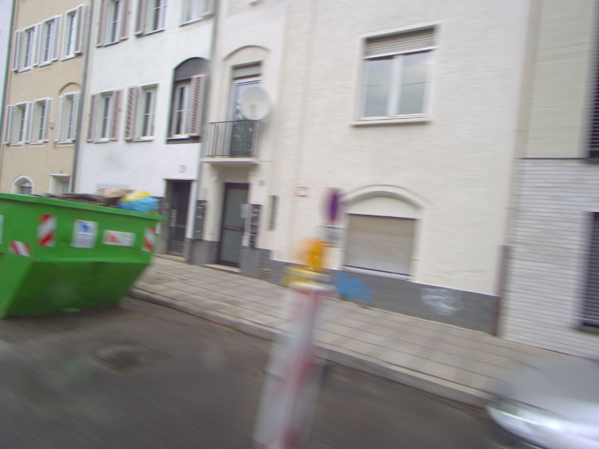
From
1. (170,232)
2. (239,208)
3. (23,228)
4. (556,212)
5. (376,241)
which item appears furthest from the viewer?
(170,232)

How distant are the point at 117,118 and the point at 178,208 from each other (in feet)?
13.1

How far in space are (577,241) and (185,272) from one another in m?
7.31

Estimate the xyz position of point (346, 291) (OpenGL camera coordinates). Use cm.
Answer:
(95, -132, -755)

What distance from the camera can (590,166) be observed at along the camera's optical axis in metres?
5.62

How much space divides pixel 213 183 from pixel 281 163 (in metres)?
2.15

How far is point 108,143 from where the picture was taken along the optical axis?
40.7 feet

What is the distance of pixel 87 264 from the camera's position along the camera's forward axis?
473 cm

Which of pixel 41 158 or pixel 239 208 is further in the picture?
pixel 41 158

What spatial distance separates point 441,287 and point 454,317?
1.76 ft

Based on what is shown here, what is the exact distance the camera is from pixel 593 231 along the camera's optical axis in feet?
18.6

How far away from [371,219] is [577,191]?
335 cm

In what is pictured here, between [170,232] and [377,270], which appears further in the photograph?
[170,232]

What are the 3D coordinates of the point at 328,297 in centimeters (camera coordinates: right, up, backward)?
(58, -141, -737)

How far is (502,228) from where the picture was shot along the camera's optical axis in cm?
629

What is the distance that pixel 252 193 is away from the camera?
30.2 feet

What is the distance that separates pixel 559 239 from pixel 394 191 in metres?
2.75

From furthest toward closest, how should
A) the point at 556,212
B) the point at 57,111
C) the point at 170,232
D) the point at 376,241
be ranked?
the point at 57,111 → the point at 170,232 → the point at 376,241 → the point at 556,212

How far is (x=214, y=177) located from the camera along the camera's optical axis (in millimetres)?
9886

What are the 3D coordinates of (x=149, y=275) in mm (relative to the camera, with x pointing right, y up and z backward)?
(-3052, -1004, -7379)

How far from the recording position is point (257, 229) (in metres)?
8.88

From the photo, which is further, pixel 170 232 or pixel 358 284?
pixel 170 232

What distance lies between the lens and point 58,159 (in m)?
13.9
